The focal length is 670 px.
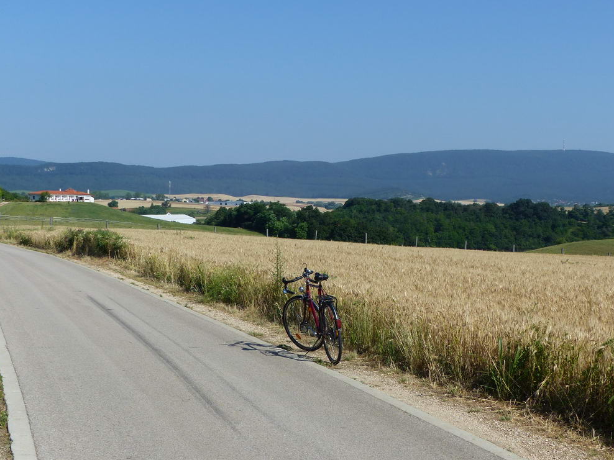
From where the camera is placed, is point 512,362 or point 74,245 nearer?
point 512,362

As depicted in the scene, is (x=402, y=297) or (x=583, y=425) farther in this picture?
(x=402, y=297)

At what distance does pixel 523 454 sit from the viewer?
5.88m

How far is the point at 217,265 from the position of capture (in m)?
17.6

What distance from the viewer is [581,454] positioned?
232 inches

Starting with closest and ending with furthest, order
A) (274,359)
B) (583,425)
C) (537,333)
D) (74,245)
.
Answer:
(583,425), (537,333), (274,359), (74,245)

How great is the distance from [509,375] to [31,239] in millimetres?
37440

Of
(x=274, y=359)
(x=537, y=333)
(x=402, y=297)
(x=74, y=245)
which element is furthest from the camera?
(x=74, y=245)

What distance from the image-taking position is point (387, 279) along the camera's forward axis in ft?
50.8

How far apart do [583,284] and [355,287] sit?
28.8 ft

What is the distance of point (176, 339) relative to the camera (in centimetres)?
1061

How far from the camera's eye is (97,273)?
2230 centimetres

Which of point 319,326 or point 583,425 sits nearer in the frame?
point 583,425

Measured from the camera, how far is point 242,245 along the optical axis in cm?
3965

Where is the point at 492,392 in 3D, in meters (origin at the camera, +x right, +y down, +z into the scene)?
(2.11, 1.86, 7.63)

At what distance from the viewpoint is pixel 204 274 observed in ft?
54.7

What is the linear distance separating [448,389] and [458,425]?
1.21 meters

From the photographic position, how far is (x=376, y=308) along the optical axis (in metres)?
10.3

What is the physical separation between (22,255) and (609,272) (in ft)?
82.7

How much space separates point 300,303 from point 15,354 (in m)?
4.21

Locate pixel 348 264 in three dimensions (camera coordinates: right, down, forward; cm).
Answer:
(141, 119, 2269)

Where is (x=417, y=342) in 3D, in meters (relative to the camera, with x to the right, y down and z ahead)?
(1.45, 1.48, 8.80)

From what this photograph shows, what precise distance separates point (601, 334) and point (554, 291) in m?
7.99
